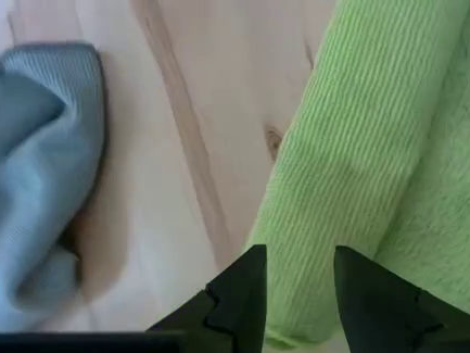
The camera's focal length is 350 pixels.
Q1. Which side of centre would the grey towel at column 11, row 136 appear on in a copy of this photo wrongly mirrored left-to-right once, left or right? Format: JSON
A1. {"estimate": "right"}

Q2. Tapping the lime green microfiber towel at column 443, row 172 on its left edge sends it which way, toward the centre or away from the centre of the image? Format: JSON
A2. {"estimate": "away from the centre"}

